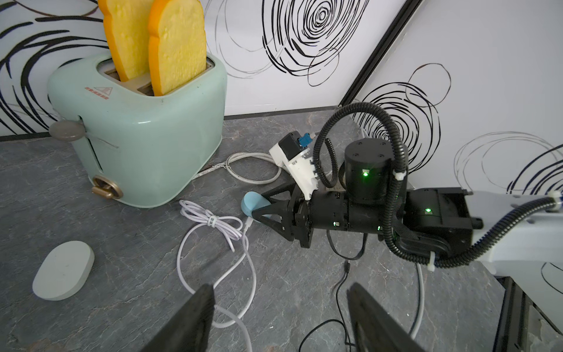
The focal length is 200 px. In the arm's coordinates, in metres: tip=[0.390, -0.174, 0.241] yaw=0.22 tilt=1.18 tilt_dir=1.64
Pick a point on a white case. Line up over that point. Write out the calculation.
White case: at (62, 275)
Going straight down, the gripper lands at: (217, 328)
Gap right in the image ≈ -0.185 m
Gap up in the image ≈ 0.041 m
Image right, in the arm's axes = (cos(yaw), sin(yaw)) = (cos(0.22), sin(0.22)) = (0.976, 0.218)
Image up, in the arm's axes = (-sin(yaw), cos(yaw)) = (-0.218, 0.976)
Move = gap right × image right + gap up × image up = -0.185 × (0.976, 0.218) + 0.041 × (-0.218, 0.976) = (-0.189, 0.000) m
New position = tip + move = (0.390, -0.174) + (-0.189, 0.000) = (0.201, -0.174) m
Length of the move = √((-0.189)² + 0.000²) = 0.189 m
Lined up to begin with (within 0.02 m)? 0.189 ≥ 0.02, so no
